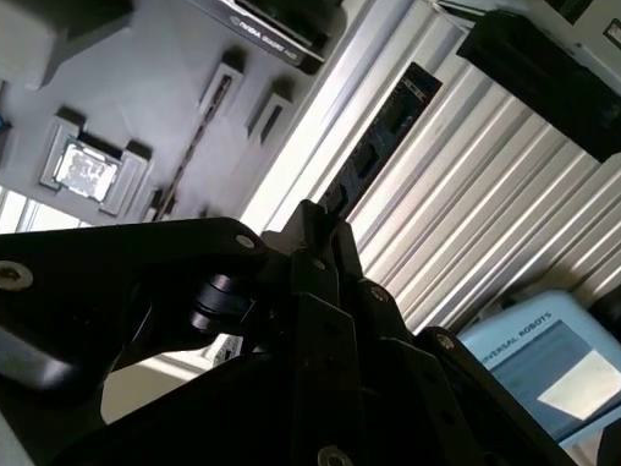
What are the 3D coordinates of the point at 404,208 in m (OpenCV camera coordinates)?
(0.073, -0.019, 0.381)

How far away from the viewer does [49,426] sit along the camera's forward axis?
64 millimetres

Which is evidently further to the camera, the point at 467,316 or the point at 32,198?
the point at 467,316

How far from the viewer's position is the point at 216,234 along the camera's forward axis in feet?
0.343

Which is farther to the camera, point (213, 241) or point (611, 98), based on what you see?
point (611, 98)

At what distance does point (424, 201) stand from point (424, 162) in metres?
0.033

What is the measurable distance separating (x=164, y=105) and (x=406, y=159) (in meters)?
0.175

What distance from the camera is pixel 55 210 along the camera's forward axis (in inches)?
13.89

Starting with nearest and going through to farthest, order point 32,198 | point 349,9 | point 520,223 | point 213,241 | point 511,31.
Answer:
point 213,241 < point 511,31 < point 349,9 < point 32,198 < point 520,223

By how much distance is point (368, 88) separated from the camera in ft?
1.088

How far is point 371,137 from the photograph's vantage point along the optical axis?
0.142 metres

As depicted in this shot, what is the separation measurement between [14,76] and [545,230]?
1.258ft

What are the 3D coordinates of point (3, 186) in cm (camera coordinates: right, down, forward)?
(-21.8, -3.3, 33.5)

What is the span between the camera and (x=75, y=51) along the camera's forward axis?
8.07 inches

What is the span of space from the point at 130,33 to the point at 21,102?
0.282 feet

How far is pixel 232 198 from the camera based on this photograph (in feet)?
1.174

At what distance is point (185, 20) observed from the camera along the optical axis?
0.295 meters

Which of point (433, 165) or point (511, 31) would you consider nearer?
point (511, 31)

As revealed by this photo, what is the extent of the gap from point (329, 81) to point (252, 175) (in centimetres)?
8.4

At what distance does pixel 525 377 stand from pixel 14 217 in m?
0.452

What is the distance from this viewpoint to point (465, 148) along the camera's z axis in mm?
360

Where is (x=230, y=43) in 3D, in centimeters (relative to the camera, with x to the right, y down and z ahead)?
(-5.0, -11.8, 30.4)

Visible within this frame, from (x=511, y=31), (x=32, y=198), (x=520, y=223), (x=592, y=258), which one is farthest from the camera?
(x=592, y=258)
